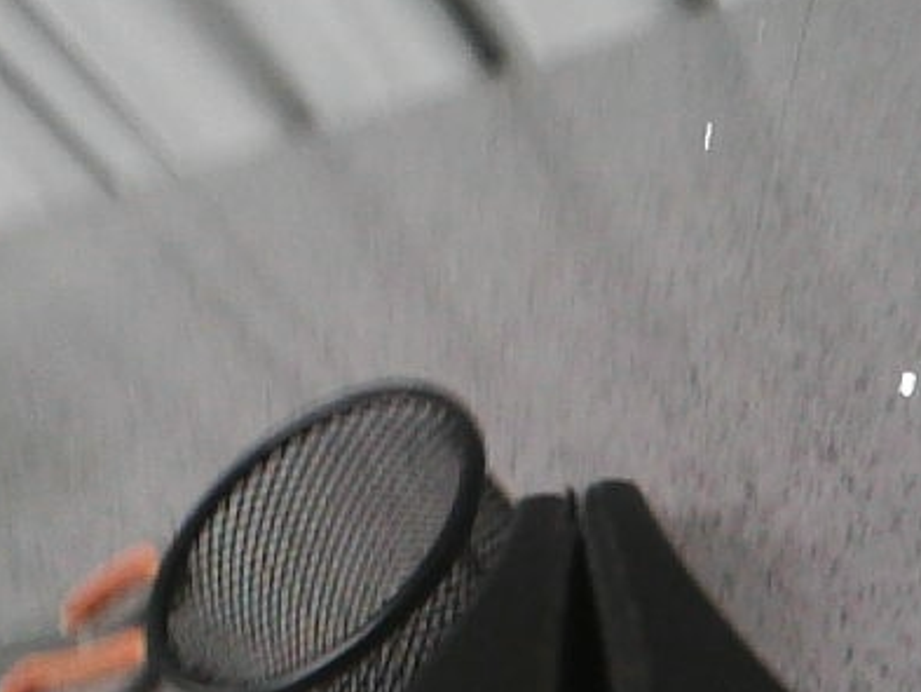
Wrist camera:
the scissors @ (29, 679) offset left or right of the jaws (metres; positive means right)	-0.203
the scissors @ (29, 679) vertical displacement from end effector boresight, wrist camera (metres; positive means down)	0.225
fingertip plane to the scissors @ (29, 679) (metres)	0.253
